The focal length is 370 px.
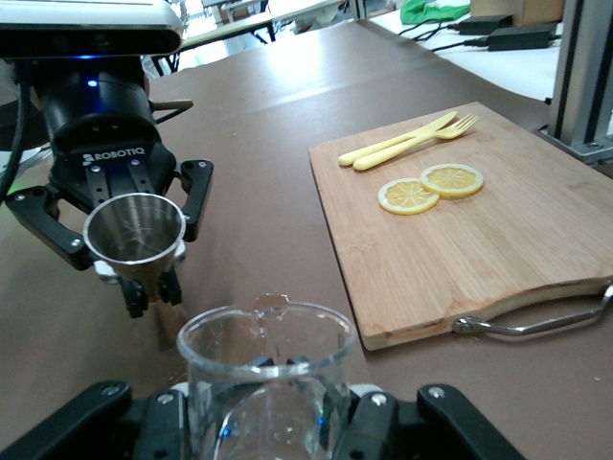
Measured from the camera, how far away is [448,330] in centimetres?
24.6

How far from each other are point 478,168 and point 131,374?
14.36 inches

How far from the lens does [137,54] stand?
0.236 meters

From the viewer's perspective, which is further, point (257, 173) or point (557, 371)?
point (257, 173)

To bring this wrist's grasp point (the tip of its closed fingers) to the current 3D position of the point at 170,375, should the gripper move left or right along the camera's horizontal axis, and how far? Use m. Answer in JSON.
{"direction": "left", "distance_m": 0.095}

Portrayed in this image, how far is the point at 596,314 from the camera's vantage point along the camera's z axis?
232 millimetres

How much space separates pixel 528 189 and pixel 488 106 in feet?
0.789

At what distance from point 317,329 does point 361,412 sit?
0.171ft

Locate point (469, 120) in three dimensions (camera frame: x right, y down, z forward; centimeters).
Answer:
(19.5, -13.5, 44.7)

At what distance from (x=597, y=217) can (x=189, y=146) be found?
623 mm

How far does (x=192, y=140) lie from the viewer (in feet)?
2.342

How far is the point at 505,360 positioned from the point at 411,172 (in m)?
0.217

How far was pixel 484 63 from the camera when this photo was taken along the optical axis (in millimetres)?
676

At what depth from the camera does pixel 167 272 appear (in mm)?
219

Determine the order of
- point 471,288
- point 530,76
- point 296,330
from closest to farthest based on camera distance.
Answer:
1. point 296,330
2. point 471,288
3. point 530,76

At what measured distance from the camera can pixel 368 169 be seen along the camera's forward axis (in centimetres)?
42.0

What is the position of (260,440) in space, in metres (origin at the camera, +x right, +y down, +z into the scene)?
(-0.012, 0.053, 0.093)

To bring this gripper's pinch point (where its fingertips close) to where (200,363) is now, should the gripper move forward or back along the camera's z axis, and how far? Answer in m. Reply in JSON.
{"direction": "back", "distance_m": 0.060}

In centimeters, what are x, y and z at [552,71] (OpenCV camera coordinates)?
(38.0, -25.0, 57.3)

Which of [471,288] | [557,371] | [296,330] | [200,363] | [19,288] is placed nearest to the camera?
[200,363]

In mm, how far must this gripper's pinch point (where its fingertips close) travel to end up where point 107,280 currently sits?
124

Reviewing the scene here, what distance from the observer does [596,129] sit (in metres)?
0.368

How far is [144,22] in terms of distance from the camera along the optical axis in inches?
8.71

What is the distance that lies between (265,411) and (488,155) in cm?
37.2

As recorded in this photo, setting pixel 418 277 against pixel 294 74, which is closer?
pixel 418 277

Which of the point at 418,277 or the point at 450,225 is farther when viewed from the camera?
the point at 450,225

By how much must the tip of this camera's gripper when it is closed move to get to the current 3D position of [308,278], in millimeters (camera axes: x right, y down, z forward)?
(11, -19, 165)
